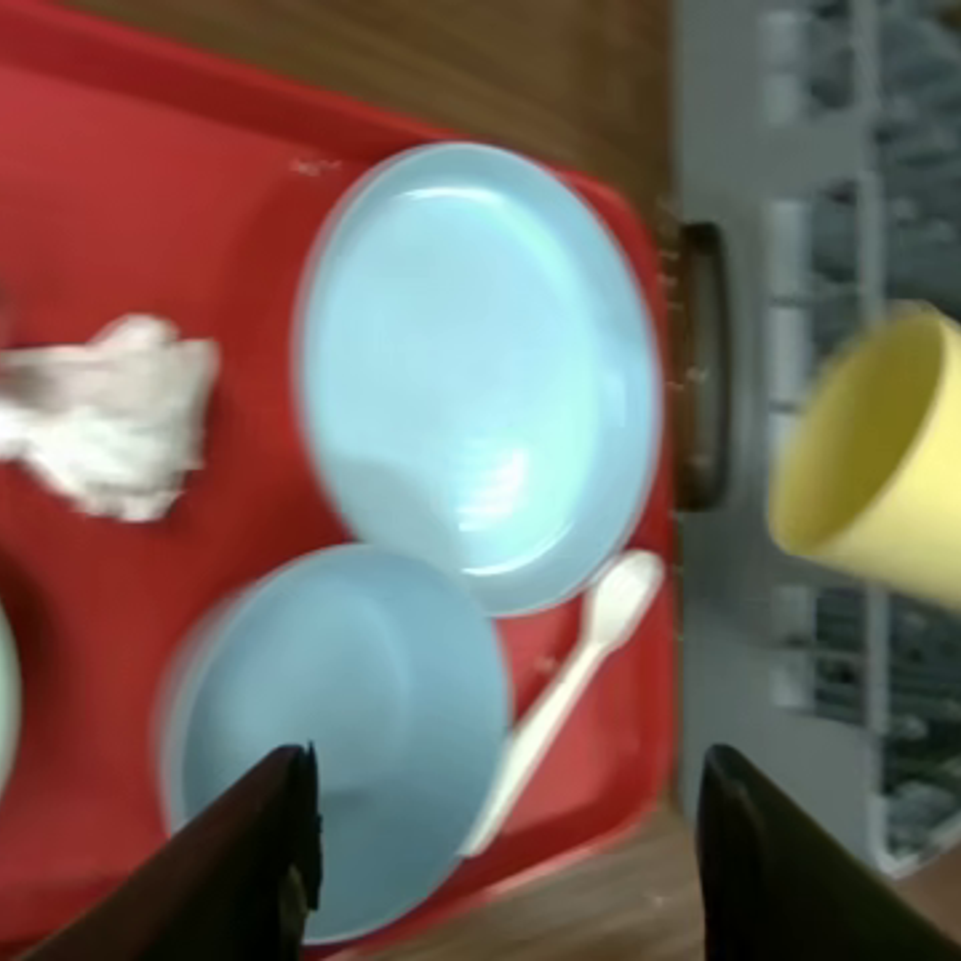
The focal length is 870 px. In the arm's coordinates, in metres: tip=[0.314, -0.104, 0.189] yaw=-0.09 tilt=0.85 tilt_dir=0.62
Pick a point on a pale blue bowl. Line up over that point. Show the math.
Pale blue bowl: at (343, 663)
Spot straight below the gripper: (54, 628)
Error right in the image ≈ 0.095 m
Error up in the image ≈ -0.019 m
Image right, in the arm's axes = (cos(yaw), sin(yaw)) = (cos(-0.09), sin(-0.09)) = (0.996, -0.090)
Image up, in the arm's axes = (-sin(yaw), cos(yaw)) = (0.090, 0.996)
Move = error right * image right + error up * image up = 0.095 * (0.996, -0.090) + (-0.019) * (0.090, 0.996) = (0.093, -0.027) m
New position = tip + move = (0.314, -0.104) + (0.093, -0.027) = (0.407, -0.131) m
Distance to move = sqrt(0.093^2 + (-0.027)^2) = 0.097 m
Lined up before moving (within 0.02 m)? 0.097 >= 0.02, so no
